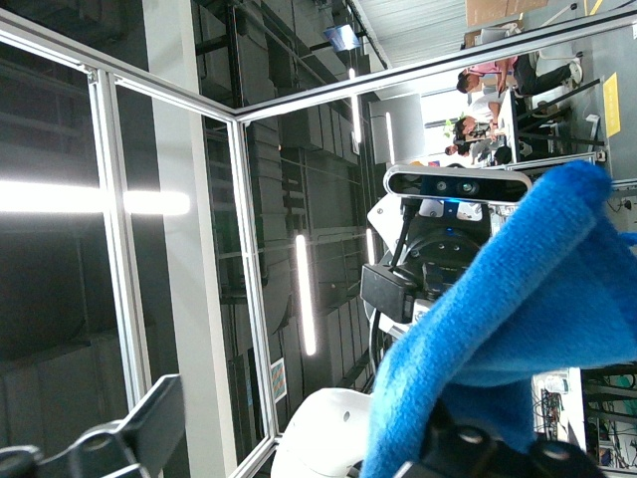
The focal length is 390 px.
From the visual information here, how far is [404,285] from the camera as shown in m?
0.252

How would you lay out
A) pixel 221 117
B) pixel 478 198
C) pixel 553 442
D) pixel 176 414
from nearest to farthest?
pixel 553 442 < pixel 176 414 < pixel 478 198 < pixel 221 117

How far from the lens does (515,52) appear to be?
3.232 ft

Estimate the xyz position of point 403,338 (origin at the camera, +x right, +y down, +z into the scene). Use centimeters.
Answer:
(2.5, 2.9, 11.6)

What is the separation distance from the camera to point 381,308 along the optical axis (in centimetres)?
27.3

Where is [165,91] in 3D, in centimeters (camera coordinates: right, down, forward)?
(-40.0, -38.5, 98.7)

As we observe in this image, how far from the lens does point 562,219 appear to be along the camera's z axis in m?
0.095

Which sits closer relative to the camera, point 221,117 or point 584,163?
point 584,163

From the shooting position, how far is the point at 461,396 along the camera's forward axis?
0.125 m

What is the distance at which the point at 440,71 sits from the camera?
1.054 m

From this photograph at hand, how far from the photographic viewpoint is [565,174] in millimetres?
97

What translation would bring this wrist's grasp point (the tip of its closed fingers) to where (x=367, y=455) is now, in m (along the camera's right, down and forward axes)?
(0.025, 0.005, -0.049)

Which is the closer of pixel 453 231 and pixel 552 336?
pixel 552 336

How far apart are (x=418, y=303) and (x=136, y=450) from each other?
0.588 feet

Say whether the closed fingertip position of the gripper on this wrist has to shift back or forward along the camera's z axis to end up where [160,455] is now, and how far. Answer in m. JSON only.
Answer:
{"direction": "back", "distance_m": 0.039}

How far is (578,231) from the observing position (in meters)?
0.096

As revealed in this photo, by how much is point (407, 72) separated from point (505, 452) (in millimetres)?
1130

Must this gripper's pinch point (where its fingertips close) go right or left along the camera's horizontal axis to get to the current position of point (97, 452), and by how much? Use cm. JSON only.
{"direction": "left", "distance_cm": 4.8}

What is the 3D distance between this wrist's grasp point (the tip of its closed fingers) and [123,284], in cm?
75.9

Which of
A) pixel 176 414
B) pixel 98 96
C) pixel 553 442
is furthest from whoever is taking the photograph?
pixel 98 96

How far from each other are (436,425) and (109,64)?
94.2cm

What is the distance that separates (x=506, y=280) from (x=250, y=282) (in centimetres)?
125.3

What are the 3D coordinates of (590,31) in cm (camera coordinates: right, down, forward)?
(65.2, -50.6, 92.4)

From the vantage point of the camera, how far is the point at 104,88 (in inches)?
31.04

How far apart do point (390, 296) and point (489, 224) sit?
8.0cm

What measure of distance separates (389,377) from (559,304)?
0.053m
